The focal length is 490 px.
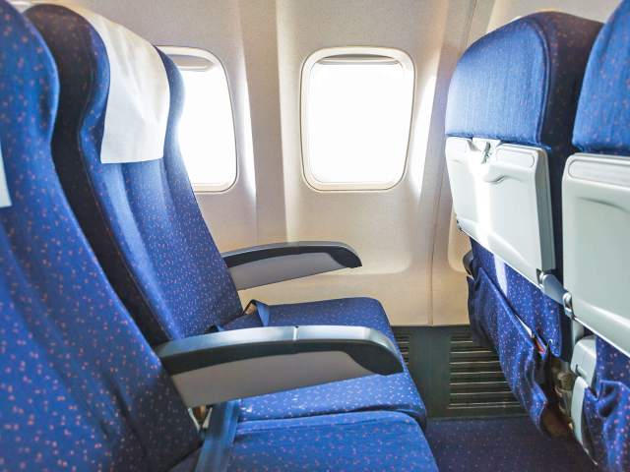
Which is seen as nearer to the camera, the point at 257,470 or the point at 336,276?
the point at 257,470

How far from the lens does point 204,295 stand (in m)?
1.57

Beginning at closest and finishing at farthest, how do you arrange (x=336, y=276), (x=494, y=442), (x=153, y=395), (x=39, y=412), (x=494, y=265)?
(x=39, y=412)
(x=153, y=395)
(x=494, y=265)
(x=494, y=442)
(x=336, y=276)

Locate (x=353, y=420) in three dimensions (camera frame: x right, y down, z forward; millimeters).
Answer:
(93, 441, 1181)

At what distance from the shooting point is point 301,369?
107 centimetres

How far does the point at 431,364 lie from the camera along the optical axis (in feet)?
7.45

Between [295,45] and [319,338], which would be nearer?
[319,338]

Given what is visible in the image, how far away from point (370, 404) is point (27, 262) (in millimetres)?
843

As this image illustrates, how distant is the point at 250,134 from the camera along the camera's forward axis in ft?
6.70

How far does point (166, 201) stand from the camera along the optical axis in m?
1.46

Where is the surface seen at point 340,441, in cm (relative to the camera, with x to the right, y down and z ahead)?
(6, 46, 111)

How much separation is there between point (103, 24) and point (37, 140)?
393 mm

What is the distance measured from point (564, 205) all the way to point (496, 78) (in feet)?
1.27

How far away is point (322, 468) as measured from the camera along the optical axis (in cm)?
104

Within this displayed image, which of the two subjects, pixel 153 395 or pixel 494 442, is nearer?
pixel 153 395

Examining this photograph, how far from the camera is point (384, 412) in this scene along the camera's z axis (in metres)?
1.21

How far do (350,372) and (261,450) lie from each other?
26 cm

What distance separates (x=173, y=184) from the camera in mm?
1540

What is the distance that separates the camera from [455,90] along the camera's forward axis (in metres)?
1.56

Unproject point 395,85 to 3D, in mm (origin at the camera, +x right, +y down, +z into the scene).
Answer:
(334, -630, 2057)

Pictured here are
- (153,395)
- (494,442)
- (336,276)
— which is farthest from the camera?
(336,276)

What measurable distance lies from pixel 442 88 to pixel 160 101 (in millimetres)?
1142

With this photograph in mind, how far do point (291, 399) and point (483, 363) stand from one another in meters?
1.25
